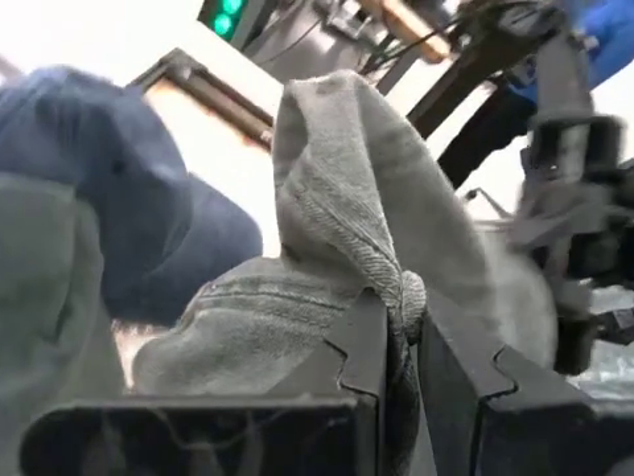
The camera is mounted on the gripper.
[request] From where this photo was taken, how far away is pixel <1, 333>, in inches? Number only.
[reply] 10
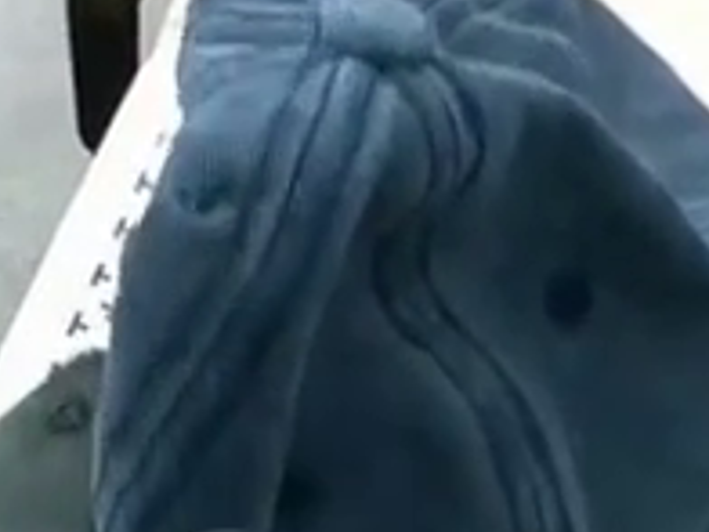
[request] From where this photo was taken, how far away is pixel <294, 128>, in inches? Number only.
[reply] 6
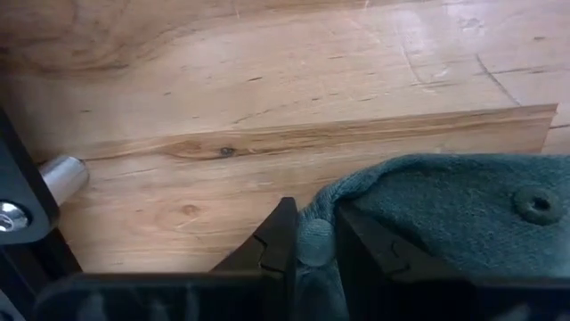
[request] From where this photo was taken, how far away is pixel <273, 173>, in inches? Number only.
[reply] 3
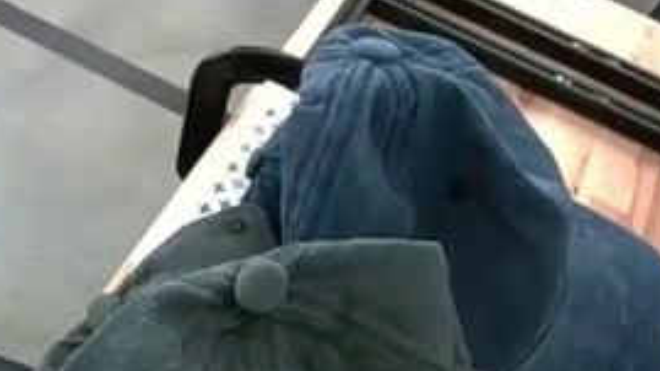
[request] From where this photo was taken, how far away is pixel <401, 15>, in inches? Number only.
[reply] 29
